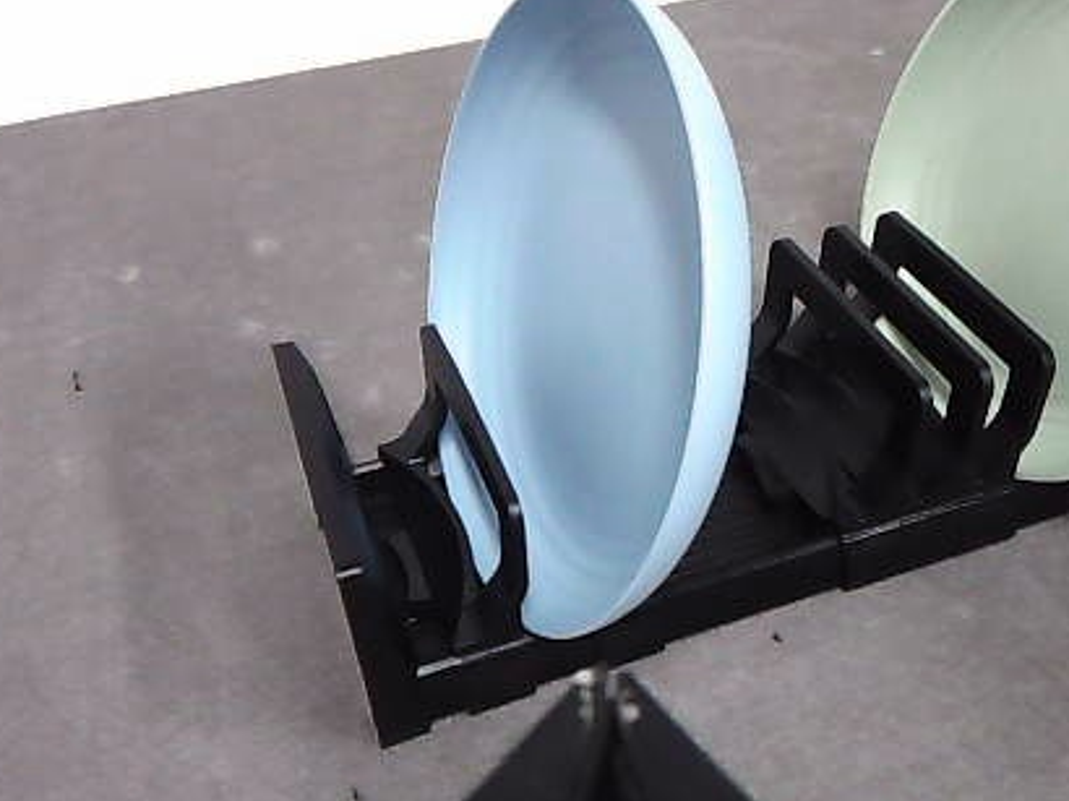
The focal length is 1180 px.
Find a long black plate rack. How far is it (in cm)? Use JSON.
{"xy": [861, 478], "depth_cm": 42.2}
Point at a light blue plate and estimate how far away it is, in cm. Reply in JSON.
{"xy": [590, 243], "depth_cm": 38.8}
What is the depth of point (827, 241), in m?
0.453
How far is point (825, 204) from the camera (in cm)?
60.0
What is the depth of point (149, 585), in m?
0.428
